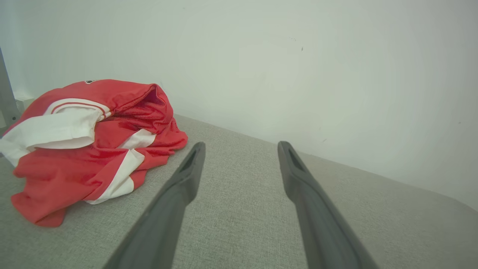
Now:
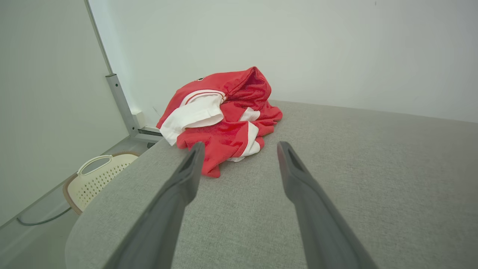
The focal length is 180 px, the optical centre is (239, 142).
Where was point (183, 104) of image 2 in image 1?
[49, 112]
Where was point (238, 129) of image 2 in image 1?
[113, 158]
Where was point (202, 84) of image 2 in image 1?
[83, 91]
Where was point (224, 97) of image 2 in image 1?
[107, 113]
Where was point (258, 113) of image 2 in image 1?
[152, 138]
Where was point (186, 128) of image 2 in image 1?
[36, 148]
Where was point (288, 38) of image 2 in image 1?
[219, 60]
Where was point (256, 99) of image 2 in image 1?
[154, 120]
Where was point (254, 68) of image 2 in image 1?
[155, 85]
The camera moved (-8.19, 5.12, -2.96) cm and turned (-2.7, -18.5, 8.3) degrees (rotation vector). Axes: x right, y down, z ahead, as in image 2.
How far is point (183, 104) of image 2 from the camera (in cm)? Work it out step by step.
Same point in image 1: (49, 112)
Lens distortion: too large to triangulate
Depth ~ 34.5 cm
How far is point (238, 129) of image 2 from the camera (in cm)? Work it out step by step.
Same point in image 1: (113, 158)
Lens distortion: small
Corrected for the turn = (113, 158) rotated by (2.7, 18.5, -8.3) degrees = (188, 159)
Disparity in x = 188 - 238 = -50 px
Pixels from centre = 188 - 239 = -51 px
Depth = (focal length * move right - pixels from centre * move ahead) / disparity = (180 * (-8.19) - (-51) * (-2.96)) / (-50) = (-1474.2 - 150.96) / (-50) = -1625.16 / (-50) = 32.5 cm
